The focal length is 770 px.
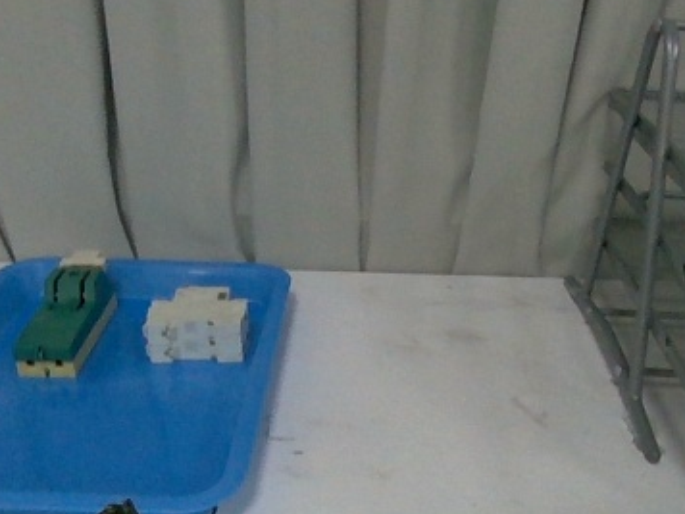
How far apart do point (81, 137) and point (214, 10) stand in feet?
0.534

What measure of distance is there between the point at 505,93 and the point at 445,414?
275 millimetres

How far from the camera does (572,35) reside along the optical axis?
2.066 ft

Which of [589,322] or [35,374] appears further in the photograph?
[589,322]

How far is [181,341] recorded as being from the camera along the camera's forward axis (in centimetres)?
59.2

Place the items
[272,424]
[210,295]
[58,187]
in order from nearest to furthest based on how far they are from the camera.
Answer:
[272,424]
[210,295]
[58,187]

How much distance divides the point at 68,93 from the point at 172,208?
5.02 inches

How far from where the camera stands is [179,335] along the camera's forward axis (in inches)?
23.19

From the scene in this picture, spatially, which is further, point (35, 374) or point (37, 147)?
point (37, 147)

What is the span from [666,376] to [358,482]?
0.272 m

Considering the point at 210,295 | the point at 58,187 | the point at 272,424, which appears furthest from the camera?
the point at 58,187

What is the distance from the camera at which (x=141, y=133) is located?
2.241ft

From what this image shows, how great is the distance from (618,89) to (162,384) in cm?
43.9

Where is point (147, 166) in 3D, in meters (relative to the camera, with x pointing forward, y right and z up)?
(0.698, -0.171, 0.078)

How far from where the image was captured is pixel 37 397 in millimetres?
567

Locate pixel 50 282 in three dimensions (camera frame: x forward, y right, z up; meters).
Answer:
(0.633, -0.236, -0.021)

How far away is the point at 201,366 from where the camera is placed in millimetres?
599

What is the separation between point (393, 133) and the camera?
0.671 meters

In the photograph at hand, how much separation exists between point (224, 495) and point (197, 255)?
35.4 centimetres

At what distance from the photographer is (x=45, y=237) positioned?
73.8 centimetres

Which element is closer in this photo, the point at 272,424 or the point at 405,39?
the point at 272,424

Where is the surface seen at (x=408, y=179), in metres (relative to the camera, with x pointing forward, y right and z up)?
(0.699, 0.060, 0.067)

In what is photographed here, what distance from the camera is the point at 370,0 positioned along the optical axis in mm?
629
